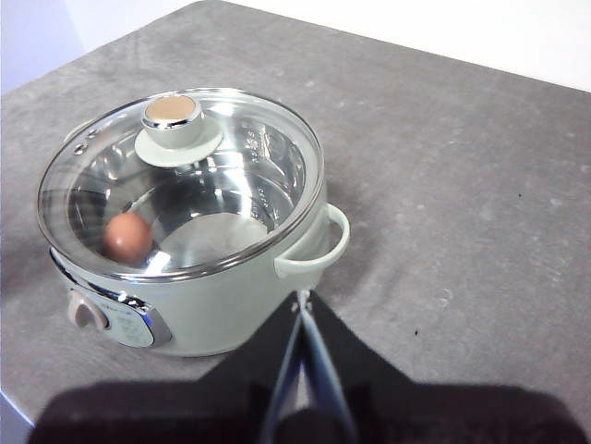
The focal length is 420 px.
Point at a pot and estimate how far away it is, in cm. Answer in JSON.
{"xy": [216, 170], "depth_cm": 45.1}
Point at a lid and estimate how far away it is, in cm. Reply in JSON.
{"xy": [181, 184], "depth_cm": 45.1}
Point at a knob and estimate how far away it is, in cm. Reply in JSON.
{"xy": [83, 310], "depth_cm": 31.8}
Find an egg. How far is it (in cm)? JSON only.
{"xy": [127, 233], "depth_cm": 38.0}
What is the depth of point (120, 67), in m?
0.764
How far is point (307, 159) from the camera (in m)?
0.373
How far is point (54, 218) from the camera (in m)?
0.330
